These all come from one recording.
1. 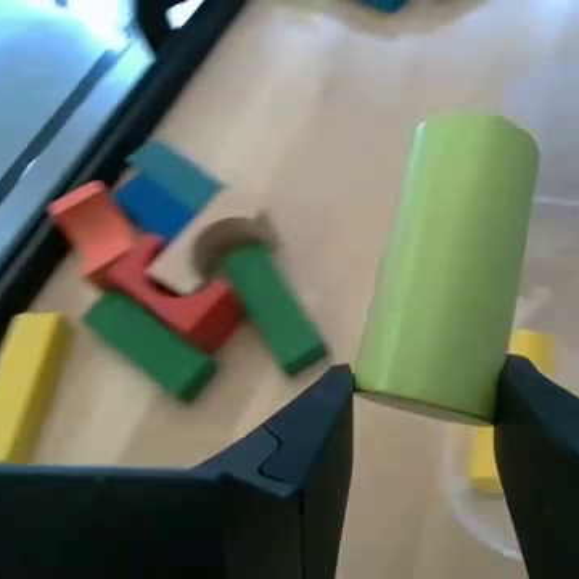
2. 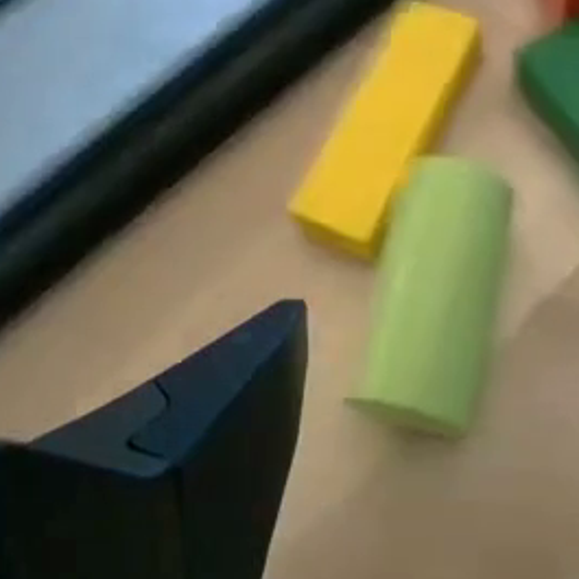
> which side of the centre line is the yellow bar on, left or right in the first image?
left
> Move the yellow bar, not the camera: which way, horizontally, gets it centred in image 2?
left
